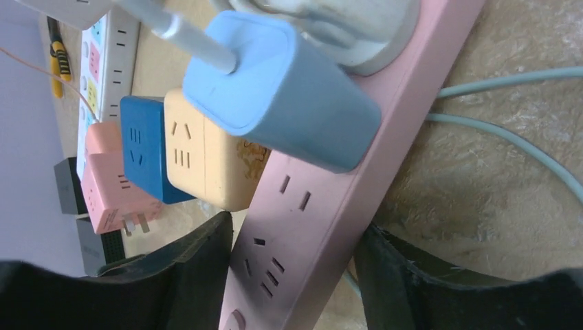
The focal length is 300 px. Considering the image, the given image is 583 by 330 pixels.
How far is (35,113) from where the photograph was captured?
0.65 m

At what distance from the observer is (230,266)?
0.09 m

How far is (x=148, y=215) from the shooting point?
1.031 ft

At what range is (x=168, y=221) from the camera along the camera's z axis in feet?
1.03

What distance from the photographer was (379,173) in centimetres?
10.0

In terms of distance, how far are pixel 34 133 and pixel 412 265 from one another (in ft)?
2.74

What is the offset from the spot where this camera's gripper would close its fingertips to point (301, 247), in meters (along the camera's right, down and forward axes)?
(0.004, 0.002, -0.041)

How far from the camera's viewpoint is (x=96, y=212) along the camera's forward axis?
276 mm

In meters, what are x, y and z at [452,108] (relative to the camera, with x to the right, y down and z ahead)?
(0.061, -0.024, 0.116)

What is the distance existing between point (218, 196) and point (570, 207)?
130 millimetres

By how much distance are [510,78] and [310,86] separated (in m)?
0.08

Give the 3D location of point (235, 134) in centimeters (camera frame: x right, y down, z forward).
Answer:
(-1.4, -0.8, 6.7)

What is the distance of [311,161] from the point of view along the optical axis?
0.282 feet

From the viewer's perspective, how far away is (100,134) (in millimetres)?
300

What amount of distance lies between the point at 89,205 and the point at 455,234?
12.54 inches

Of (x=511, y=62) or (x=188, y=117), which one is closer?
(x=511, y=62)

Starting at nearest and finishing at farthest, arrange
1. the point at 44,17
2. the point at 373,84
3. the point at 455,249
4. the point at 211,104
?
the point at 211,104
the point at 373,84
the point at 455,249
the point at 44,17

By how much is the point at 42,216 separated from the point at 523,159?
0.83 meters

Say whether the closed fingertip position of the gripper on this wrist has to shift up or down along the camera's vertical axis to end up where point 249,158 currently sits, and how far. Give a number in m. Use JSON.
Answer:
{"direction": "up", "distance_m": 0.031}

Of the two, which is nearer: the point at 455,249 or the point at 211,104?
the point at 211,104

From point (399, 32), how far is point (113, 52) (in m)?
0.31

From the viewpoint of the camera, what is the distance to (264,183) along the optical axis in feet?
0.41

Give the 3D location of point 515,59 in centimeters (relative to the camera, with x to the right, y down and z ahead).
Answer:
(7.5, -3.8, 10.1)

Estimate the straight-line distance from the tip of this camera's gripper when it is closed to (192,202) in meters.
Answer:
0.15

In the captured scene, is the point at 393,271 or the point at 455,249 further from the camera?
the point at 455,249

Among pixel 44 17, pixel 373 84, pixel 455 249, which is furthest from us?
pixel 44 17

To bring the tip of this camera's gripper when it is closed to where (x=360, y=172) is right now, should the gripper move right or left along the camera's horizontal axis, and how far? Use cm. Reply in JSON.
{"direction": "right", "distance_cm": 2.2}
